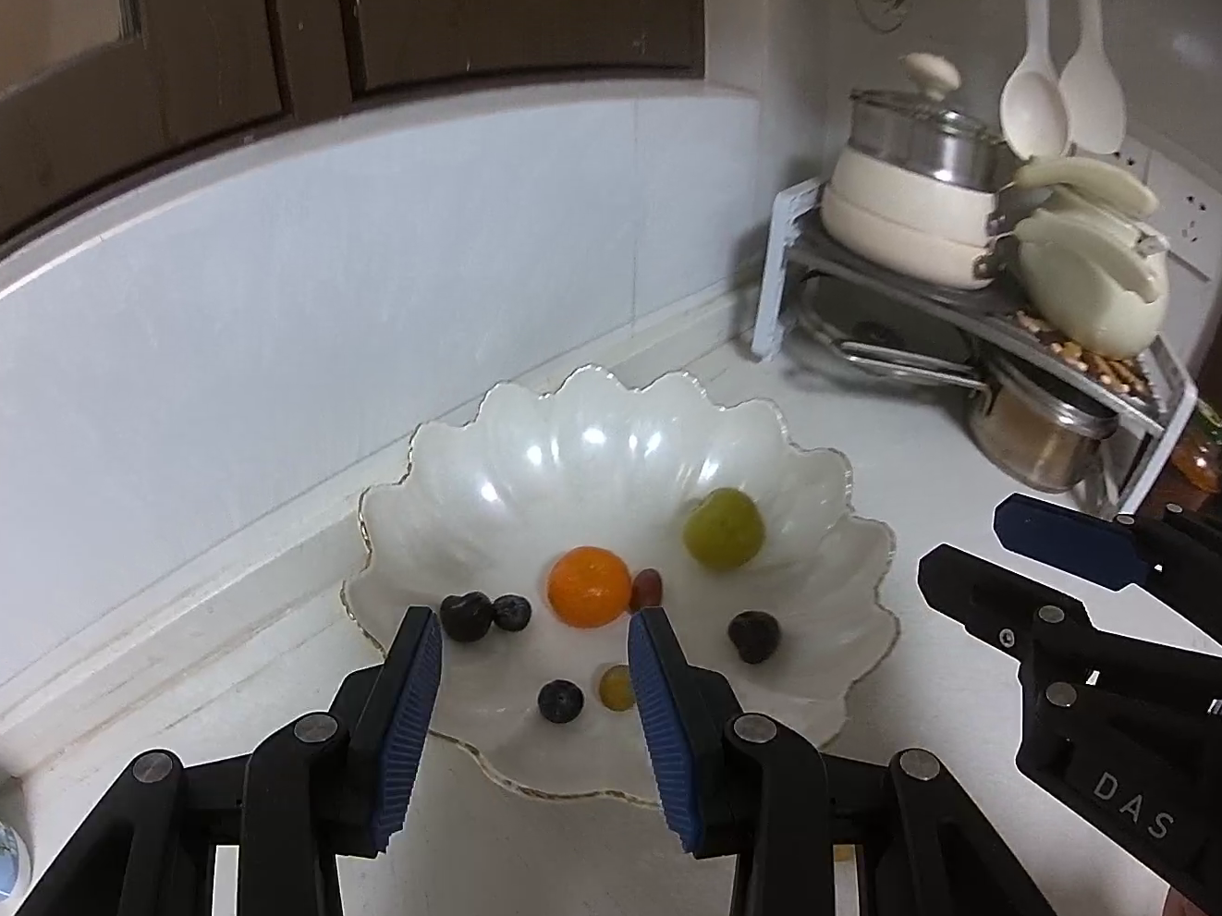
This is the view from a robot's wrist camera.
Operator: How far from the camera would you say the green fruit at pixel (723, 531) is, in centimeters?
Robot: 30.5
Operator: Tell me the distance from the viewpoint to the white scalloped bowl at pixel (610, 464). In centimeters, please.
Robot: 38.0
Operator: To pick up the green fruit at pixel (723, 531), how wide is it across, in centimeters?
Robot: 4.7
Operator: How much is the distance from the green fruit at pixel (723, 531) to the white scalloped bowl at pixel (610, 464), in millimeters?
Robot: 101
